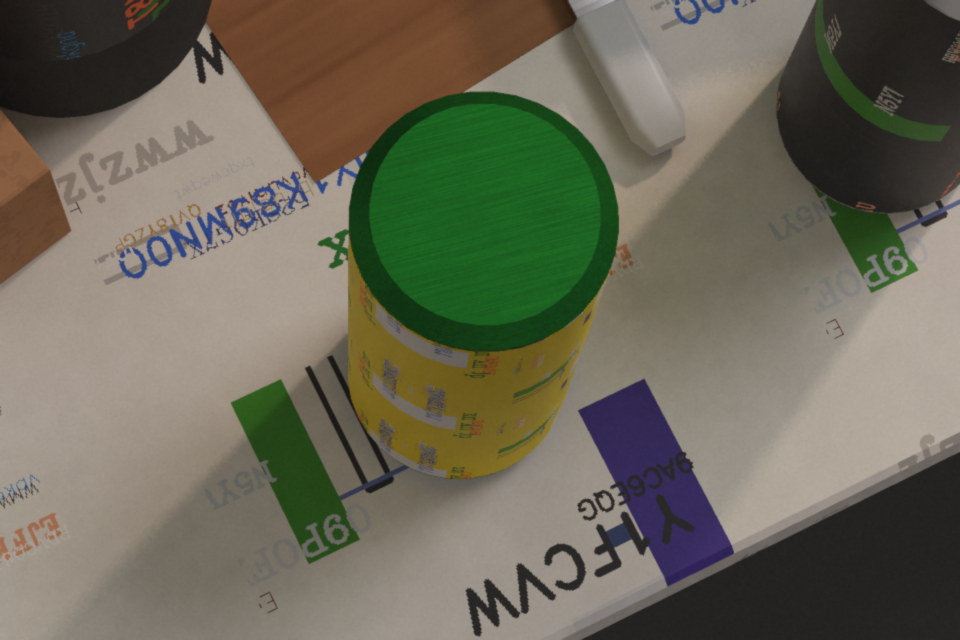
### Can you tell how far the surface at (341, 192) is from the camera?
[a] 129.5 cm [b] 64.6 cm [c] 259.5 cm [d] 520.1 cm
b

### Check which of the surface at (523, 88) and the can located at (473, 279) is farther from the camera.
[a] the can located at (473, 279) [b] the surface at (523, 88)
b

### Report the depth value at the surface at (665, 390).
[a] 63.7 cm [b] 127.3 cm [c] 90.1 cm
a

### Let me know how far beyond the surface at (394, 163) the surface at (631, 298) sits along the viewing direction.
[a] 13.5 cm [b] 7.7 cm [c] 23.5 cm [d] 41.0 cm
a

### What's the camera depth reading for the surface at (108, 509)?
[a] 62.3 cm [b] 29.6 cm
a

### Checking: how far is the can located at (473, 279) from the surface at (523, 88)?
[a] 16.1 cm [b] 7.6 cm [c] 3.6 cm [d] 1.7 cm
a

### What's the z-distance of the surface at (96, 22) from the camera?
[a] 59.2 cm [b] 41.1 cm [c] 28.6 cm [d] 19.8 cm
a

